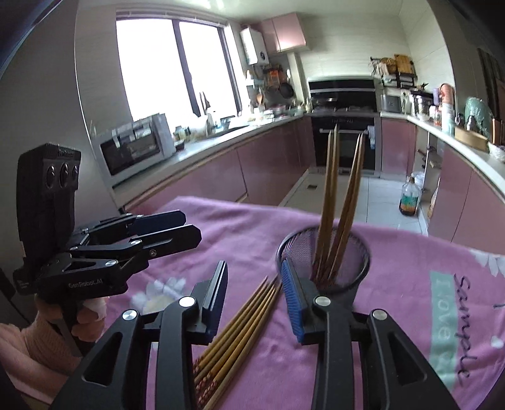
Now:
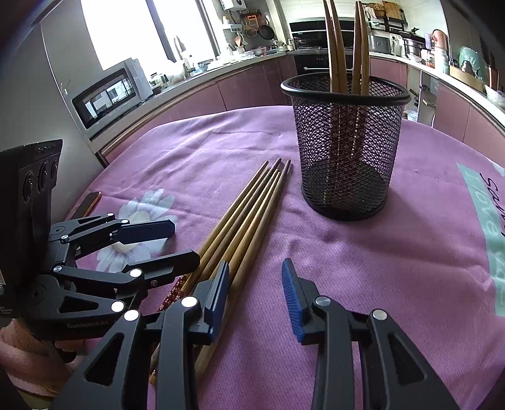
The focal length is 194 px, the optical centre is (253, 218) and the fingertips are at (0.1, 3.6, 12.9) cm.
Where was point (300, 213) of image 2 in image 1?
[283, 326]
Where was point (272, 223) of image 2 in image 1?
[262, 332]
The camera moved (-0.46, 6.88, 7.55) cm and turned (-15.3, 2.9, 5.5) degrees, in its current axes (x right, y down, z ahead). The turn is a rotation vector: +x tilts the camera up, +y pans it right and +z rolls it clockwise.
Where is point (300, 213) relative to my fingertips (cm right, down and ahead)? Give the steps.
Same point in image 1: (283, 326)
Lens distortion: too large to triangulate
Depth: about 14.9 cm
Right of the camera = (x - centre x) * depth / focal length = (300 - 253) * 14.9 / 194 = 3.6 cm
Down from the camera = (y - centre y) * depth / focal length = (213 - 218) * 14.9 / 194 = -0.4 cm
Offset = (right, down, depth) - fingertips = (3.6, -0.4, 14.9) - (0.1, 3.6, 12.9) = (3.5, -4.0, 2.0) cm
Would closing now pinch that exact spot? no
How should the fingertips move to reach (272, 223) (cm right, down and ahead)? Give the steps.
Same point in image 1: (262, 332)
Lens distortion: too large to triangulate
Depth: about 15.0 cm
Right of the camera = (x - centre x) * depth / focal length = (272 - 253) * 15.0 / 194 = 1.5 cm
Down from the camera = (y - centre y) * depth / focal length = (223 - 218) * 15.0 / 194 = 0.4 cm
Offset = (right, down, depth) - fingertips = (1.5, 0.4, 15.0) - (0.1, 3.6, 12.9) = (1.4, -3.2, 2.1) cm
Would closing now pinch that exact spot? no
